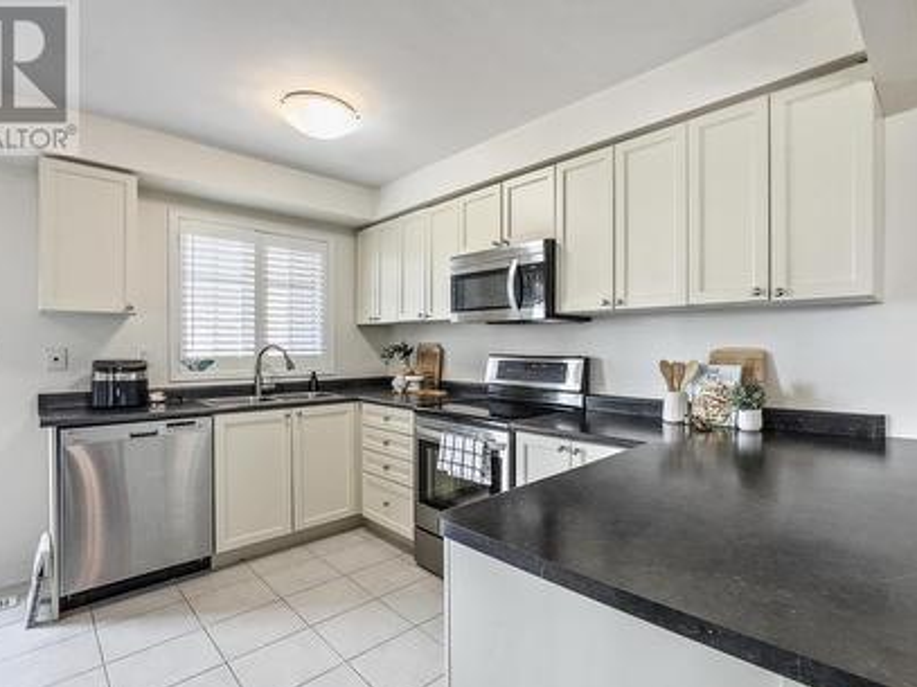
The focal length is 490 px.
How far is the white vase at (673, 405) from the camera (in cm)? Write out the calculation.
Edges: (674, 390), (674, 424)
True size ≈ 15.7 cm
Size in pixels = 424 - 390 = 34 px
Depth = focal length · true size / size in pixels = 490 · 15.7 / 34 = 226.3 cm
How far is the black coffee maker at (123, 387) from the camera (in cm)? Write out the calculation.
Edges: (90, 383), (148, 383)
True size ≈ 32.4 cm
Size in pixels = 148 - 90 = 58 px
Depth = focal length · true size / size in pixels = 490 · 32.4 / 58 = 273.7 cm
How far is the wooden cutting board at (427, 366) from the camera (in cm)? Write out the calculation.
Edges: (430, 342), (427, 388)
True size ≈ 36.2 cm
Size in pixels = √((430 - 427)² + (388 - 342)²) = 46 px
Depth = focal length · true size / size in pixels = 490 · 36.2 / 46 = 385.6 cm
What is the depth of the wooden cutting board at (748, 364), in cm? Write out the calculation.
Edges: (708, 356), (770, 368)
True size ≈ 28.4 cm
Size in pixels = √((770 - 708)² + (368 - 356)²) = 63 px
Depth = focal length · true size / size in pixels = 490 · 28.4 / 63 = 220.9 cm
